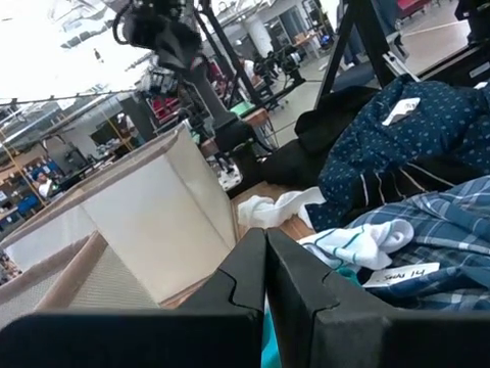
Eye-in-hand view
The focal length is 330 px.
The side of the gripper that the white sock @ (358, 246) is on is the right.
The distance between the lens and the blue plaid shirt @ (487, 224) is 23.9 cm.
Lining my fingers up with the blue plaid shirt @ (487, 224) takes a sideways move of 17.3 cm right.
Looking down the gripper's axis, the fingertips are behind the white sock @ (358, 246) by 13.5 cm.
